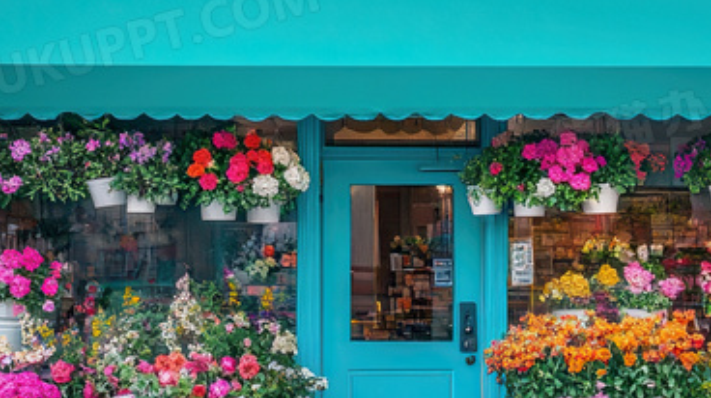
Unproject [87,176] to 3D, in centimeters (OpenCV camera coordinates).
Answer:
(-162, -13, 735)

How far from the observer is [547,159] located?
7152 mm

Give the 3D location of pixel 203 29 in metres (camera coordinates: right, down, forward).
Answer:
(-0.84, -0.94, 6.73)

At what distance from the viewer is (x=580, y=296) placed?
7365 millimetres

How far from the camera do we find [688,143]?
738cm

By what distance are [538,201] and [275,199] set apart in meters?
1.59

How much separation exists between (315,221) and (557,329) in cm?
168

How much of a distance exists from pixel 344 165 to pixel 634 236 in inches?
74.8

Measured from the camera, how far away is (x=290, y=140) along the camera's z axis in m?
7.60

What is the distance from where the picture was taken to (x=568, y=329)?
697 centimetres

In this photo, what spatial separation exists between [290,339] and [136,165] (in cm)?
140

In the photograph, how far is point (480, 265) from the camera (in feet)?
25.0

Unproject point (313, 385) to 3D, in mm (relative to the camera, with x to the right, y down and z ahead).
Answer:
(-246, 1110, 7122)

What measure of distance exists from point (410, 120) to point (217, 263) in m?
1.53

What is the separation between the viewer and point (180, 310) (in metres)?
7.42

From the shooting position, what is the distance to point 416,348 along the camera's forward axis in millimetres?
7621

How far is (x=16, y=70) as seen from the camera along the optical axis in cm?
655

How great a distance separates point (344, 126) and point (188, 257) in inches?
51.2
